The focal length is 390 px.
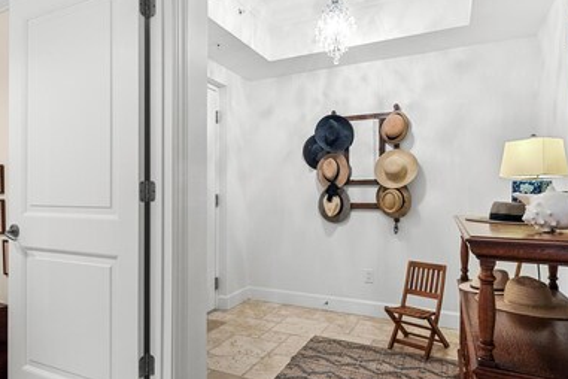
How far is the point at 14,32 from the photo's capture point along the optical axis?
1.97m

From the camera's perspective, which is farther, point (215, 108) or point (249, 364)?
point (215, 108)

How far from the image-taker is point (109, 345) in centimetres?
170

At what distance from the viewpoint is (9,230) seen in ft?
6.31

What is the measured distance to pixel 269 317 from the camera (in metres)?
3.57

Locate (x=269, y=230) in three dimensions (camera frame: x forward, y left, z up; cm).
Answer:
(406, 17, -43)

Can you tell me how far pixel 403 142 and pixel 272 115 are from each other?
1.32 meters

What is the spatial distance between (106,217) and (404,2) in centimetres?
277

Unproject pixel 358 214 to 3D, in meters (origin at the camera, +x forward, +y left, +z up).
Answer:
(3.69, -0.67, -0.23)

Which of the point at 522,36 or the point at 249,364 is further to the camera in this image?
the point at 522,36

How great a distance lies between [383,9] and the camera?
10.6 ft

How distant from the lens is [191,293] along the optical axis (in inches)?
67.7

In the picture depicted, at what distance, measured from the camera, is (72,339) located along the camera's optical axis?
1785 millimetres

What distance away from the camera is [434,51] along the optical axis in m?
3.42

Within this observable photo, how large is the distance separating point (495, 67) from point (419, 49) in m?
0.59

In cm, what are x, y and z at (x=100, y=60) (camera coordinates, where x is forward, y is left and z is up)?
(172, 84, 59)

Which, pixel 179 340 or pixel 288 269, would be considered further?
pixel 288 269

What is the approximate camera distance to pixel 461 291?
1.97 meters

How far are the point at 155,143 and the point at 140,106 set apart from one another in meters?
0.17

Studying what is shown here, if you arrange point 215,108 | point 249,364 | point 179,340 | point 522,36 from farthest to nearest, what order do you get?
point 215,108
point 522,36
point 249,364
point 179,340

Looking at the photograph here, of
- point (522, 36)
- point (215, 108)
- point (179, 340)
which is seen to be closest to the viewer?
point (179, 340)

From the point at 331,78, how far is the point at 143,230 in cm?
267

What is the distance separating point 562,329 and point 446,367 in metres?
1.26
